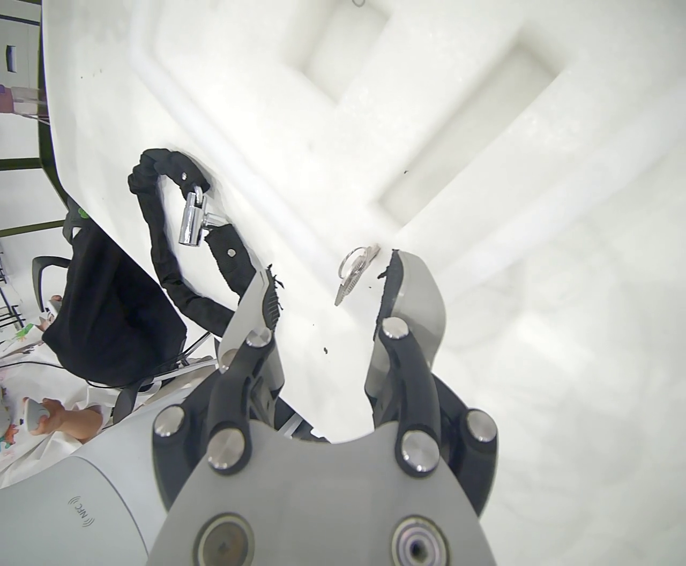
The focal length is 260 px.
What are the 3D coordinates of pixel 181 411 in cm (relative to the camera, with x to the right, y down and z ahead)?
(-4.2, 3.8, 7.1)

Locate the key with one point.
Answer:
(347, 279)

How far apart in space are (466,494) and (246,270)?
9.22 inches

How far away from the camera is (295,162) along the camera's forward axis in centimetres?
16.3

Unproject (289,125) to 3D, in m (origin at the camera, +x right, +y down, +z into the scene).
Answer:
(-0.026, -0.093, 0.157)

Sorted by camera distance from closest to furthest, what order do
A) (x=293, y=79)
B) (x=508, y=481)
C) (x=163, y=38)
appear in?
1. (x=293, y=79)
2. (x=163, y=38)
3. (x=508, y=481)

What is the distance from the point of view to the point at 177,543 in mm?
45

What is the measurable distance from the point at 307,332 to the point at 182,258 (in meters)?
0.201

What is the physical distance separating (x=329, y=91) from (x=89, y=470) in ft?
1.599

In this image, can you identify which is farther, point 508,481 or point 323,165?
point 508,481

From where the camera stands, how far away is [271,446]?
2.38 inches

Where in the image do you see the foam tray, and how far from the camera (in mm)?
[482, 160], 115 mm

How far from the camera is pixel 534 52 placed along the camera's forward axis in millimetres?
92

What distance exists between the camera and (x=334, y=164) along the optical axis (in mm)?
151

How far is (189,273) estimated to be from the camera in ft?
1.106

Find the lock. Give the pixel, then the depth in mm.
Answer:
[192,221], 240 mm

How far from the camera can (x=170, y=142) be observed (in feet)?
0.883

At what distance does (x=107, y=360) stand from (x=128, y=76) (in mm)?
581

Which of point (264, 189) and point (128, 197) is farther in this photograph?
point (128, 197)

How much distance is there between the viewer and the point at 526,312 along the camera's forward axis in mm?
154
